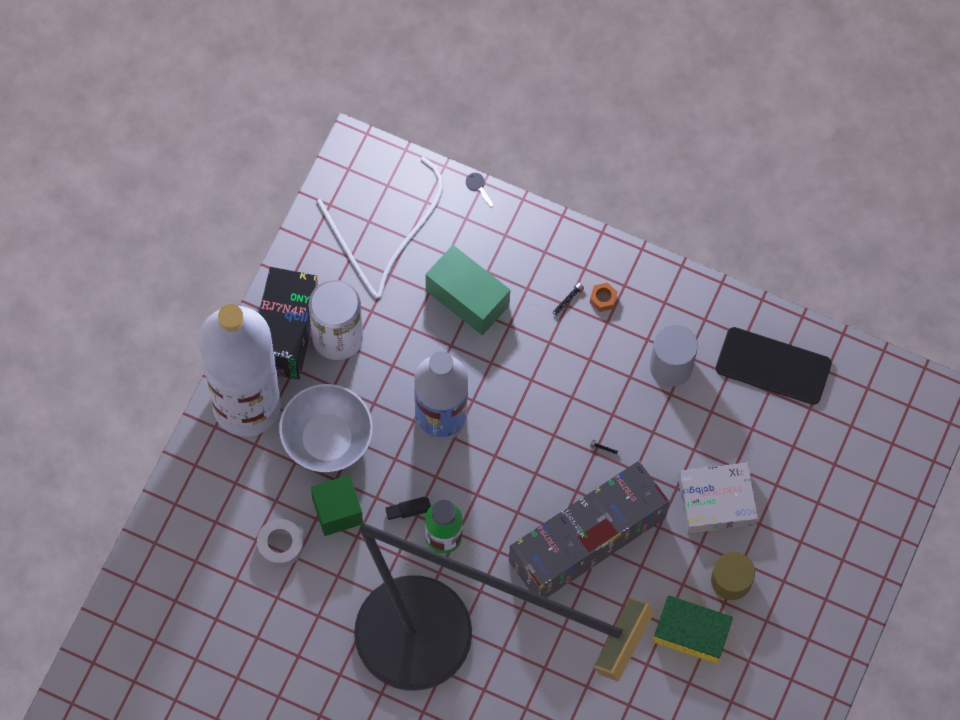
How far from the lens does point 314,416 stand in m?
3.79

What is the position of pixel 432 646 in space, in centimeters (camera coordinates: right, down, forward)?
(-5.9, 35.8, 367.5)

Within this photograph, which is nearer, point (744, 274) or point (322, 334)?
point (322, 334)

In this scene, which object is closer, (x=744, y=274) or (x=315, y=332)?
(x=315, y=332)

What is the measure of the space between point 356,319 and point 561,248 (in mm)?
323

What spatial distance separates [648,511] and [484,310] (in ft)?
1.13

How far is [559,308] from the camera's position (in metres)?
3.85

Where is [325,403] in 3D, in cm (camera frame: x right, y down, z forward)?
(-19.9, 5.6, 379.3)

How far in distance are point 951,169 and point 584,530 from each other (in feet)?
4.82

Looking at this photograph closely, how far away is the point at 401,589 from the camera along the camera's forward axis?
3.70m

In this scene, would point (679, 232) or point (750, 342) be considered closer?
point (750, 342)

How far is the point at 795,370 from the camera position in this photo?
3823 millimetres

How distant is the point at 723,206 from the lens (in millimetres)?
4856

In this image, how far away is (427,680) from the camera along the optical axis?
3660mm

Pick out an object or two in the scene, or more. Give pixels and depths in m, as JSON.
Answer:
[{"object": "bowl", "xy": [326, 428], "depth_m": 3.791}, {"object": "plug", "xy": [408, 508], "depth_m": 3.739}]

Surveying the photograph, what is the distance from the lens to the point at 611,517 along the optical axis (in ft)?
12.09

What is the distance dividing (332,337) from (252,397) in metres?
0.15

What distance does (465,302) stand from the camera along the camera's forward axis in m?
3.80
